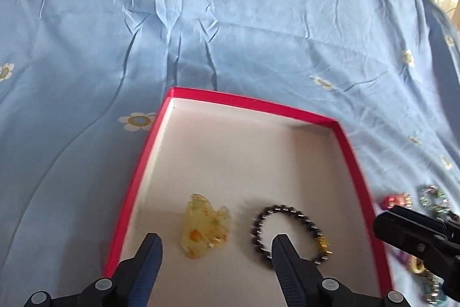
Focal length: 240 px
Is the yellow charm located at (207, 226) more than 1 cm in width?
Yes

